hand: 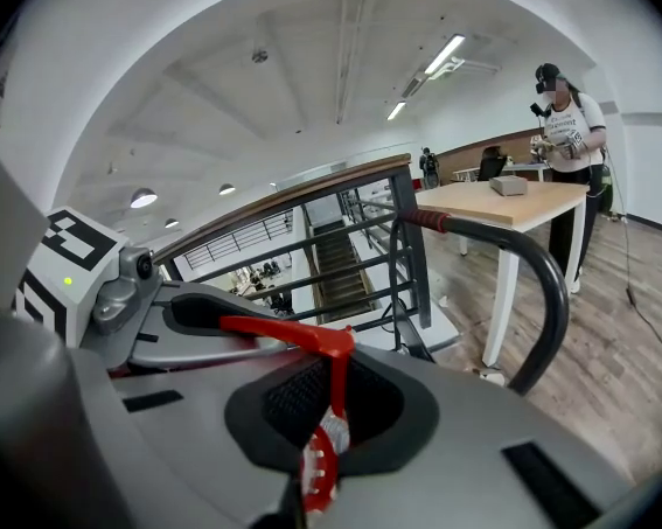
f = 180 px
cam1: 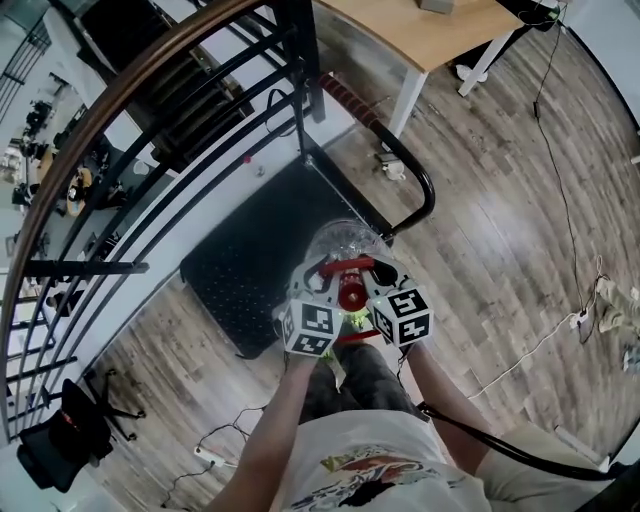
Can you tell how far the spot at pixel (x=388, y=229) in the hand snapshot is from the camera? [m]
Around 1.18 metres.
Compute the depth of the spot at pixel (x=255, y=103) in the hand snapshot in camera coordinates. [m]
Around 3.06 metres.
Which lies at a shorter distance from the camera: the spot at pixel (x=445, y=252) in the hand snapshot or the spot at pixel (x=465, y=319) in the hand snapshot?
The spot at pixel (x=465, y=319) in the hand snapshot.
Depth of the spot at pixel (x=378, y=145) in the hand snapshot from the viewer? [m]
Around 5.45 metres.
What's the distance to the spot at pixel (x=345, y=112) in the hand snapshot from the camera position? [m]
Around 4.28 metres.
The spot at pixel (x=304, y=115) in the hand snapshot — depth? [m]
Around 4.26 metres.
